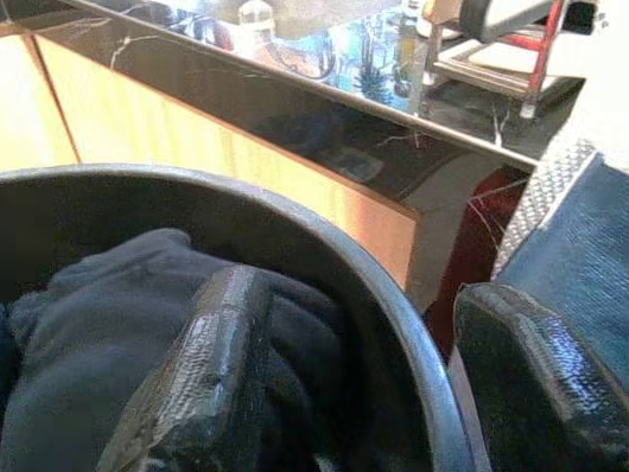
what depth is the spot at [321, 358] at
Answer in cm. Roughly is fine. -> About 15 cm.
what depth is the spot at [332, 95] at
Answer in cm. Roughly is fine. -> About 51 cm.
what depth is the spot at [402, 241] at
Answer in cm. Roughly is fine. -> About 57 cm.
